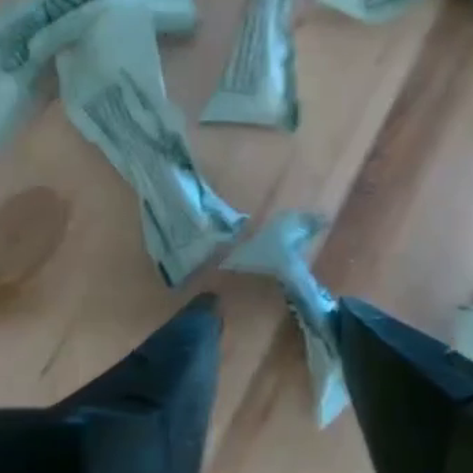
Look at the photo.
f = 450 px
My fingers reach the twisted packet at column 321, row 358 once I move 0.9cm right, 0.8cm down and 0.7cm back.
